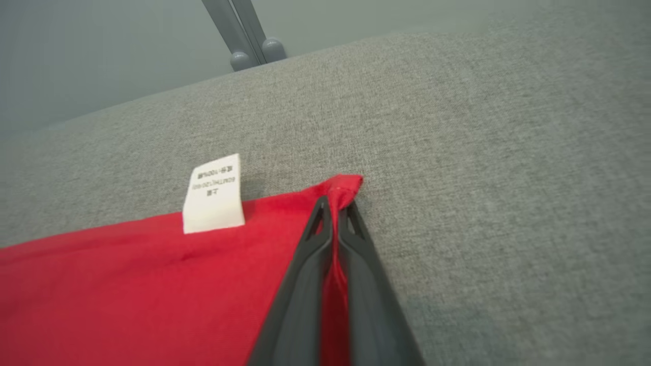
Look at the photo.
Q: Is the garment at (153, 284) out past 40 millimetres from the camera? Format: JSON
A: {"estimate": true}
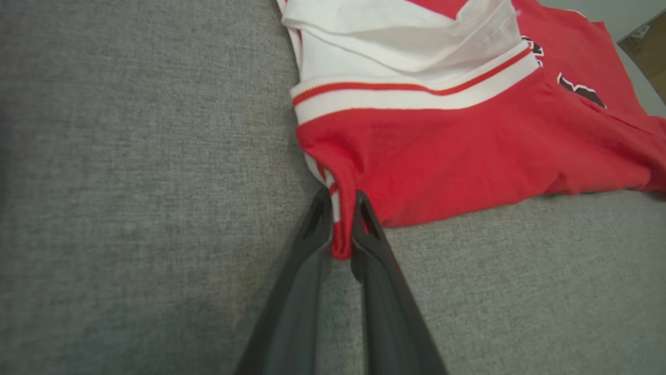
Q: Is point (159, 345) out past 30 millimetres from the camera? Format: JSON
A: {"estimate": true}
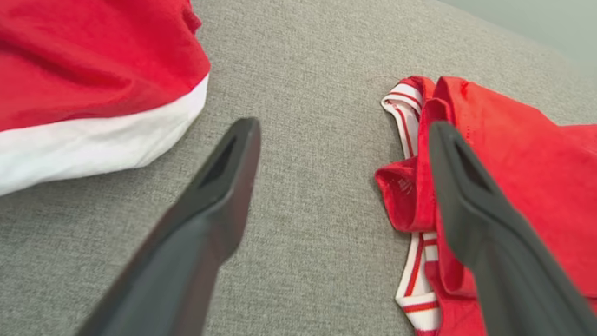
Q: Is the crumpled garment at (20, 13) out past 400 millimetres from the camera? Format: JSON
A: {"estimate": false}
